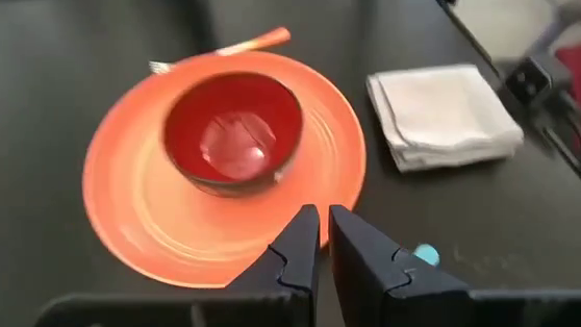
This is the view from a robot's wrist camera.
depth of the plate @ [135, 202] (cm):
30.5
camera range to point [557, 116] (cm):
33.9
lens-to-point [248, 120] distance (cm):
31.7
